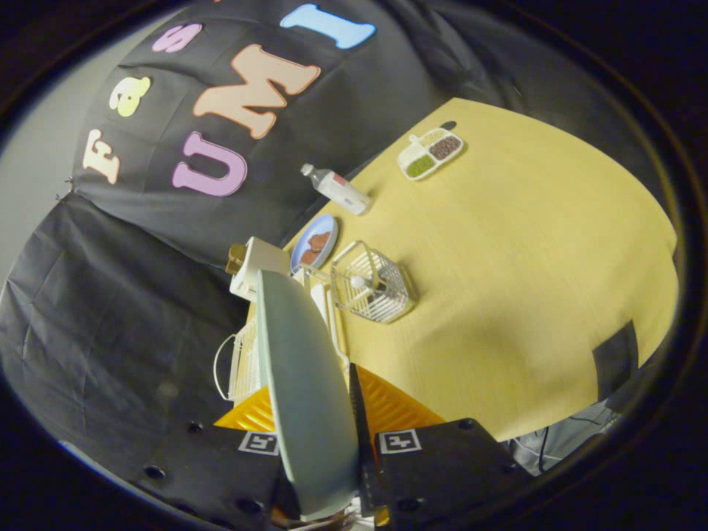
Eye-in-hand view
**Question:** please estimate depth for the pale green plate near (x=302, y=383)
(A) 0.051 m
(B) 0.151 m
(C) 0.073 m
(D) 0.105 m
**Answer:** (C)

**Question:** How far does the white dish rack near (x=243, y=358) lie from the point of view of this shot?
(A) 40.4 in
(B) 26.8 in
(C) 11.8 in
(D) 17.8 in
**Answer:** (B)

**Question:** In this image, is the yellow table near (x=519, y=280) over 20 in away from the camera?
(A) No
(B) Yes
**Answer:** (A)

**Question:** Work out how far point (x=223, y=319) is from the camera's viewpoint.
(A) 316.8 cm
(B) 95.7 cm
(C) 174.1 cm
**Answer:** (B)

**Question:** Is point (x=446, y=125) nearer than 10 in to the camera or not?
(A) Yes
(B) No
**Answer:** (B)

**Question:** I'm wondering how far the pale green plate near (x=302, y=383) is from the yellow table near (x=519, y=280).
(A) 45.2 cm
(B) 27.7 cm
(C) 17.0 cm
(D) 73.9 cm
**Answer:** (B)

